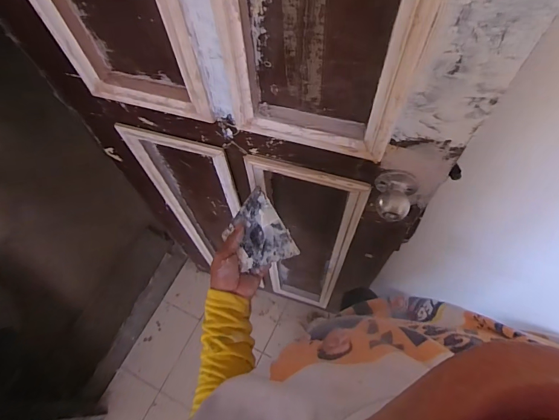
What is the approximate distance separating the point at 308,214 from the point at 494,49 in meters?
0.619

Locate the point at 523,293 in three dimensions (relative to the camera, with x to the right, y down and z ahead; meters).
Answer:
(0.576, 0.198, 0.844)

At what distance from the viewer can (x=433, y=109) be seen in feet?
1.415

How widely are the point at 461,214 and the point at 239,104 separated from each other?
67.9cm

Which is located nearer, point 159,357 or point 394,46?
point 394,46

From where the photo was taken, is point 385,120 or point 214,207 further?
point 214,207

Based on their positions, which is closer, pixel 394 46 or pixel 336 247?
pixel 394 46

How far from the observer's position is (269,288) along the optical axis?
5.156 feet

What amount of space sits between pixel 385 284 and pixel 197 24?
946mm

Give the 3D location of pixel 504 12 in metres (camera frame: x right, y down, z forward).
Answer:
(0.196, -0.172, 0.312)

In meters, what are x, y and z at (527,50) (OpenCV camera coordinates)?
(0.231, -0.148, 0.333)

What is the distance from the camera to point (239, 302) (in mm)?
549

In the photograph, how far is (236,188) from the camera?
77.2 centimetres

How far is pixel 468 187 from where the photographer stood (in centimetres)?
88.7

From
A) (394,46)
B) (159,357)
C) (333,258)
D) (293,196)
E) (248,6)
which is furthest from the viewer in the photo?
(159,357)

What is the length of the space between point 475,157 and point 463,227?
0.184 m

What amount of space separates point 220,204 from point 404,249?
55.4cm

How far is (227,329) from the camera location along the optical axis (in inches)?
20.54

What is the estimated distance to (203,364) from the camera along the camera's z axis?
1.669 ft

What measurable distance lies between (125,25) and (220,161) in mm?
269

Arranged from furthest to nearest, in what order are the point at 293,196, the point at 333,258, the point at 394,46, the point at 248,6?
1. the point at 333,258
2. the point at 293,196
3. the point at 248,6
4. the point at 394,46

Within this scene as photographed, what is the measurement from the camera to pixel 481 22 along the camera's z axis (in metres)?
0.326

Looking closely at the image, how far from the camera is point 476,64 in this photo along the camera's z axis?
14.29 inches
